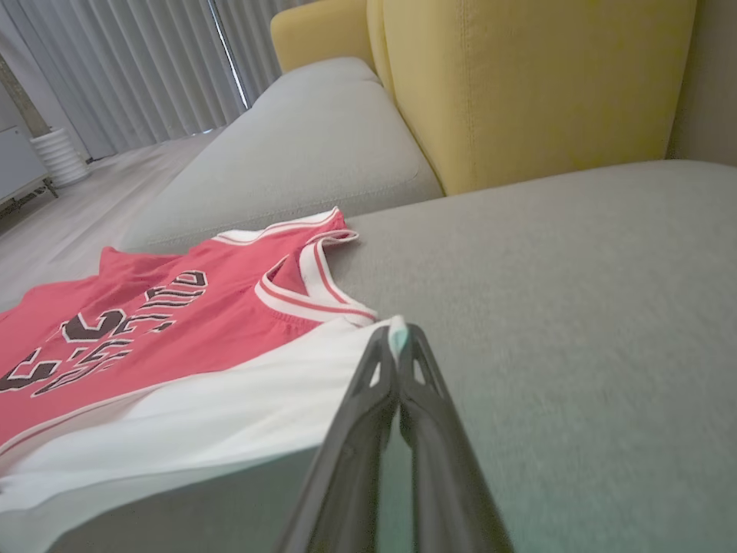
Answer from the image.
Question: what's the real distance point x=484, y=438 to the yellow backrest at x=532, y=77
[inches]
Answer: 17.5 in

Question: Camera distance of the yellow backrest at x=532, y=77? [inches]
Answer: 17.9 in

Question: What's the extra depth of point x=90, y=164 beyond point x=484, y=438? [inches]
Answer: 134.9 in

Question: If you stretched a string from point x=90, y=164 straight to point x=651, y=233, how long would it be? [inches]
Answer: 173.3 in

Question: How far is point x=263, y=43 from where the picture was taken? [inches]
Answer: 130.0 in

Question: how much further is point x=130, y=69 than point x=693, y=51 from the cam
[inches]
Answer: 114.3 in

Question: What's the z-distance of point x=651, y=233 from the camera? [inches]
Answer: 10.7 in

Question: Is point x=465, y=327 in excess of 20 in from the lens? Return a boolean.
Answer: False

